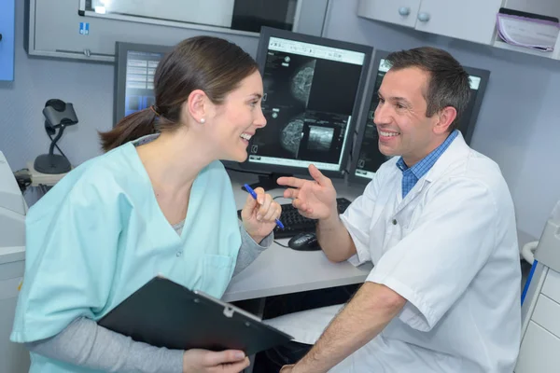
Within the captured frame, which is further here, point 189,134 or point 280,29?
point 280,29

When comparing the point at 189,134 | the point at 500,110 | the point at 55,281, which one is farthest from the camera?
the point at 500,110

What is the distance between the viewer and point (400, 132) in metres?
1.50

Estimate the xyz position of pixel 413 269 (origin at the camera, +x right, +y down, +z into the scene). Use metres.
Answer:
(0.28, 0.18, 1.19)

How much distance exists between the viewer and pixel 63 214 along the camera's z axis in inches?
39.8

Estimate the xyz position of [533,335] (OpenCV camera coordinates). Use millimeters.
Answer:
(724, 425, 1603)

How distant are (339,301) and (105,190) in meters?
1.19

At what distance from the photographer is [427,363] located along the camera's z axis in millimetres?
1401

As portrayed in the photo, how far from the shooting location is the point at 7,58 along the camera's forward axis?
163cm

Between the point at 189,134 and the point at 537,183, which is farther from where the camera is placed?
the point at 537,183

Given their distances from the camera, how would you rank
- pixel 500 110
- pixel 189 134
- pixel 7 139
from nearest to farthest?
pixel 189 134
pixel 7 139
pixel 500 110

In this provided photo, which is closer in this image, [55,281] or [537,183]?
[55,281]

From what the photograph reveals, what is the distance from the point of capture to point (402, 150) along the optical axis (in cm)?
151

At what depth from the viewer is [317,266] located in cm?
157

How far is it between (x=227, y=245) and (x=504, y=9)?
3.40ft

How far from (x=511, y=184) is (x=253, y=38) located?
3.69 ft

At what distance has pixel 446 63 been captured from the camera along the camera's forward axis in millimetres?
1467

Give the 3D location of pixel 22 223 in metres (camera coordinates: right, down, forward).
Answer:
(-0.58, 0.08, 1.27)

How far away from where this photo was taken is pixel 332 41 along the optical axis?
1854 millimetres

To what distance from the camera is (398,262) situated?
1.21m

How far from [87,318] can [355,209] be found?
88 cm

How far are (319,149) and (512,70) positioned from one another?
0.82 meters

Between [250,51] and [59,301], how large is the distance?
1.27m
